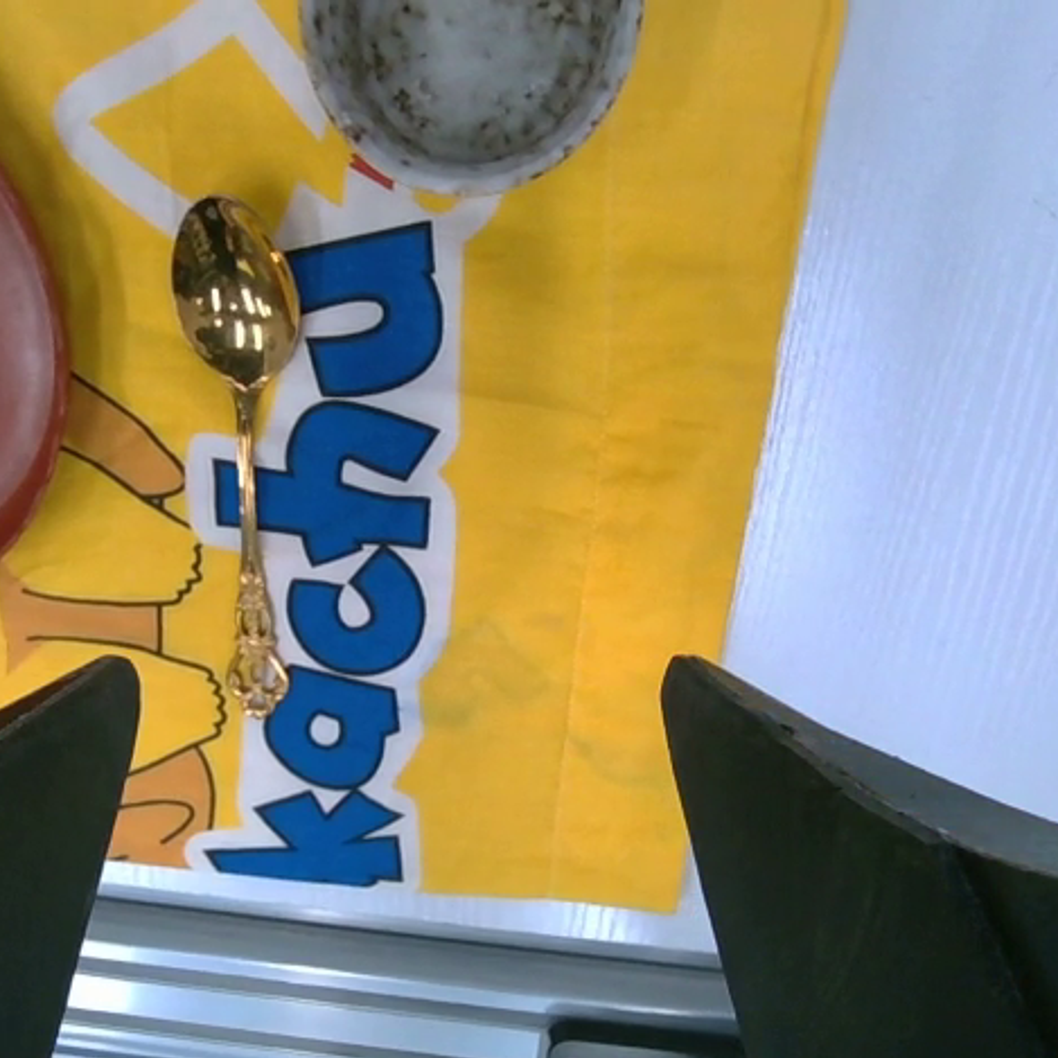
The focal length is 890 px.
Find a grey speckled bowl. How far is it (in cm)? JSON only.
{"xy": [465, 68], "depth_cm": 21.7}
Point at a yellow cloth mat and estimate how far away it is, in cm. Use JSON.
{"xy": [626, 452], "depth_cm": 25.2}
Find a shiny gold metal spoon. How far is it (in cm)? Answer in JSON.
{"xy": [237, 303], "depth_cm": 22.7}
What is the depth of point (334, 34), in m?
0.195
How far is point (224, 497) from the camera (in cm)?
27.0
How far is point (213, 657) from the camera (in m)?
0.293
